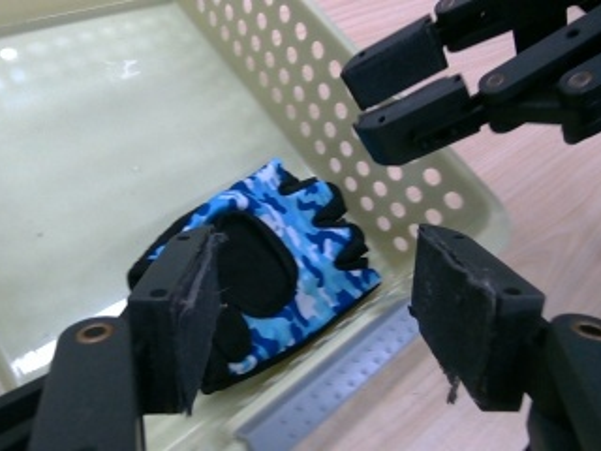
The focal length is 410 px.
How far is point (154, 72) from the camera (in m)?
0.269
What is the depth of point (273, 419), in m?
0.116
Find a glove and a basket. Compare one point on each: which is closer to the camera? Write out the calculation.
Glove: at (297, 277), depth: about 20.3 cm
Basket: at (85, 111), depth: about 24.2 cm
Compare the depths: 20.3 < 24.2
Closer to the camera: glove
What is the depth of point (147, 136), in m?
0.245
